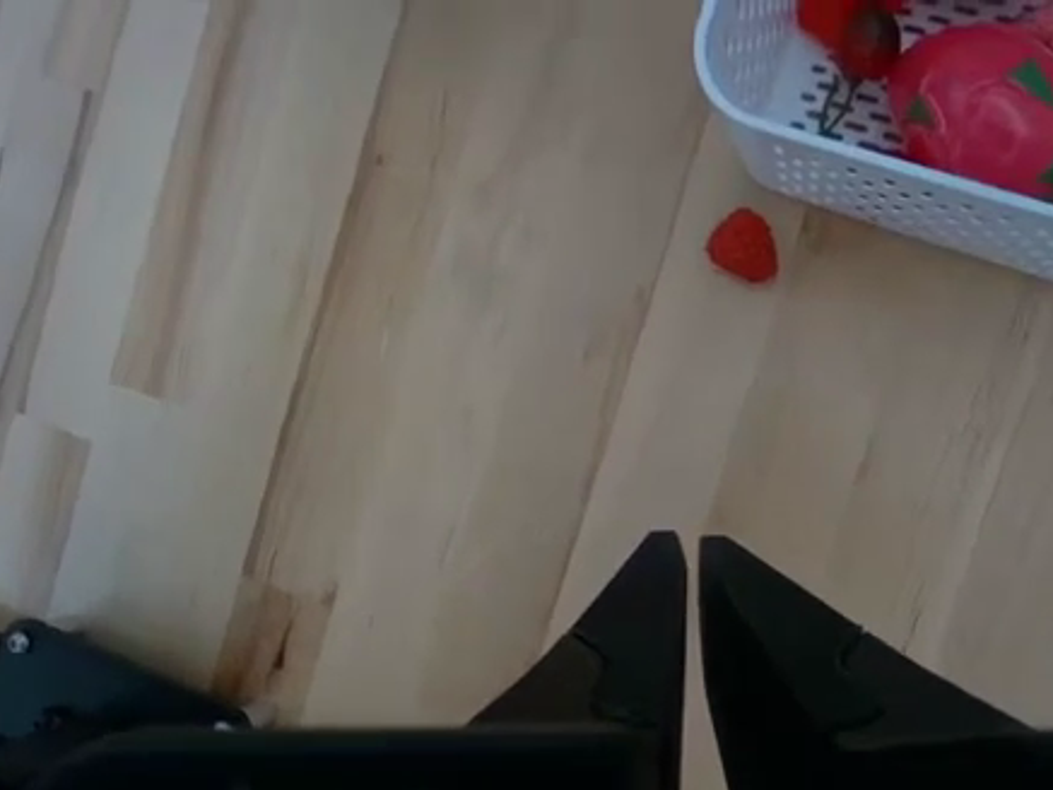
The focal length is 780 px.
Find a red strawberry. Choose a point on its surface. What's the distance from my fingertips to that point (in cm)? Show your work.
Where the fingertips would meet: at (689, 578), depth: about 11.0 cm
Red strawberry: at (743, 251), depth: about 28.5 cm
Ahead = object depth - fingertip depth = 28.5 - 11.0 = 17.5 cm
Right of the fingertips: about 3.6 cm
Down from the fingertips: about -8.9 cm
Distance = sqrt(ahead^2 + right^2 + down^2) = sqrt(17.5^2 + 3.6^2 + (-8.9)^2) = 20.0 cm
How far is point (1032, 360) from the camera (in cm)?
27.7
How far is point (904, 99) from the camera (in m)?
0.253
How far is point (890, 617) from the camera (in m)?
0.287
